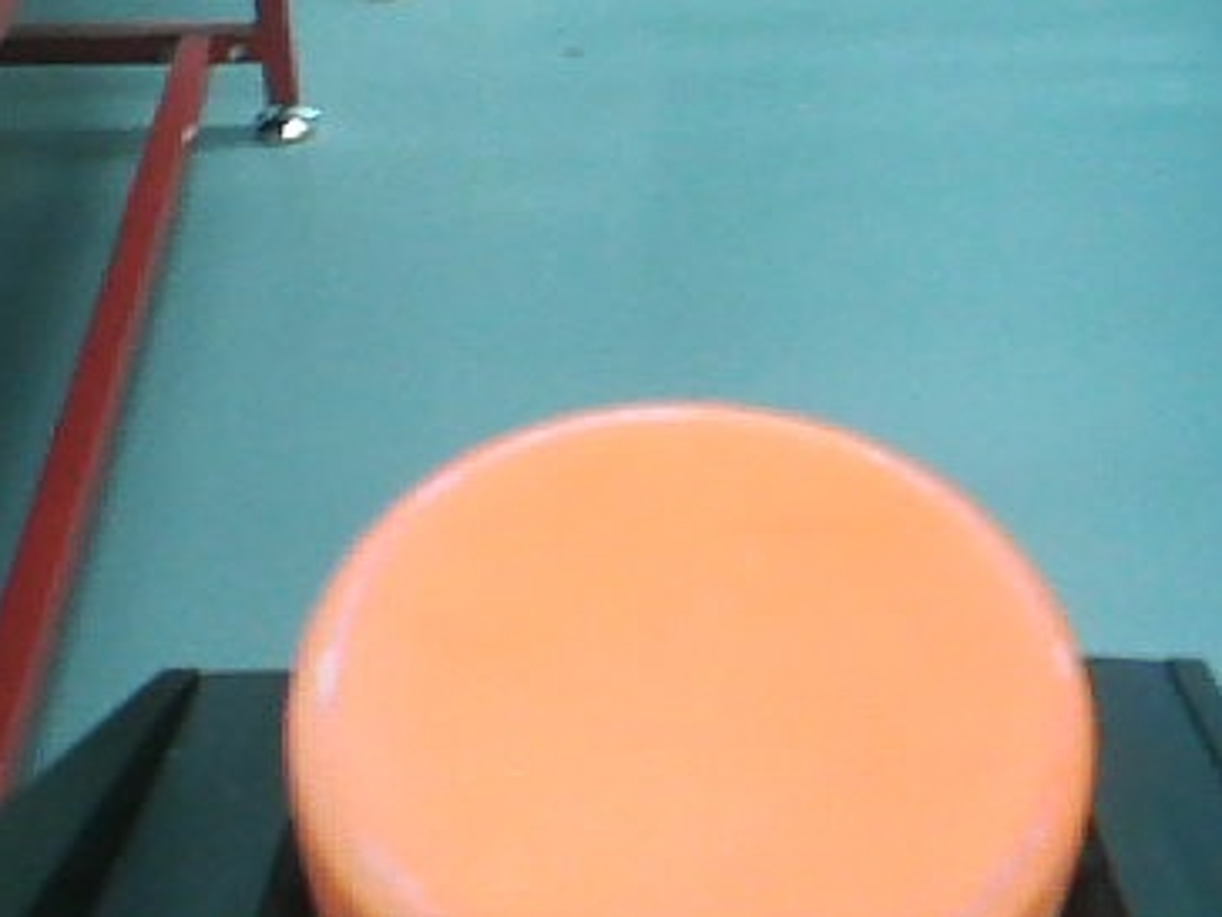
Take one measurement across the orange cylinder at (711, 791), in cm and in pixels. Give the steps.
Physical size ~ 4.6 cm
Endpoints: (287, 791), (1092, 791)
Size in pixels = 1092 - 287 = 805 px
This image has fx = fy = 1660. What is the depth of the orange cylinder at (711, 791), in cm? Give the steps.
Distance = focal length * physical size / size in pixels = 1660 * 4.6 / 805 = 9.5 cm
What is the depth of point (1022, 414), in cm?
168.9
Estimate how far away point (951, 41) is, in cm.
227.9
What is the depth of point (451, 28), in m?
2.276
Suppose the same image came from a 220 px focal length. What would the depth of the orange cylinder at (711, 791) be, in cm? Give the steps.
Distance = focal length * physical size / size in pixels = 220 * 4.6 / 805 = 1.3 cm
